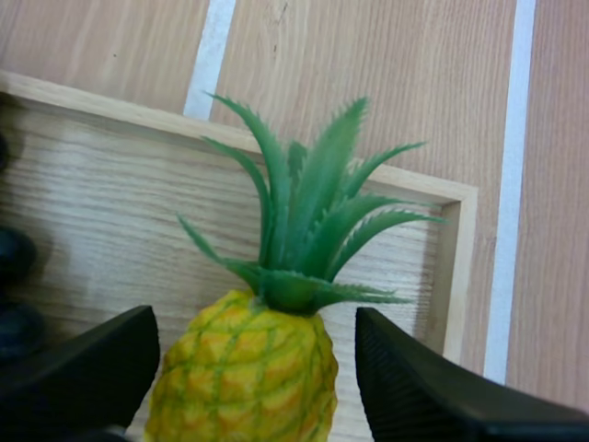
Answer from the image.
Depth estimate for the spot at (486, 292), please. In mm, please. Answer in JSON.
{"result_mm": 179}

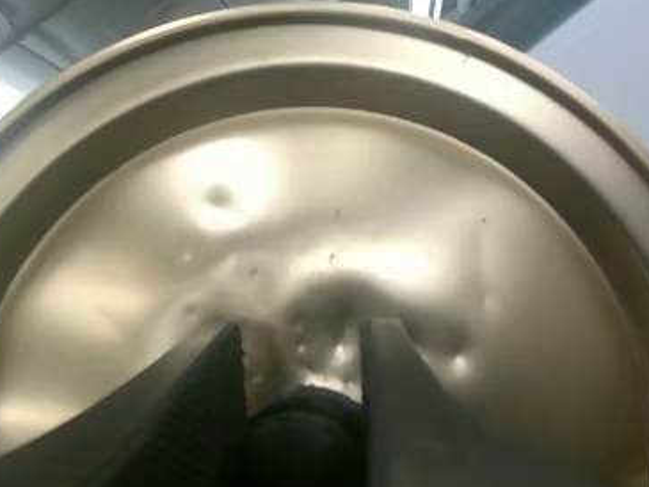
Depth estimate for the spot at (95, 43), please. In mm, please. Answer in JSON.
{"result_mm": 2488}

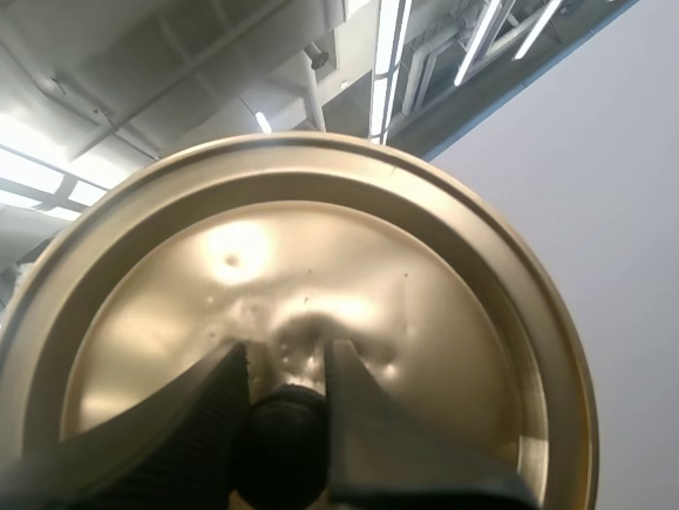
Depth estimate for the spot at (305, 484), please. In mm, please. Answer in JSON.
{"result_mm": 111}

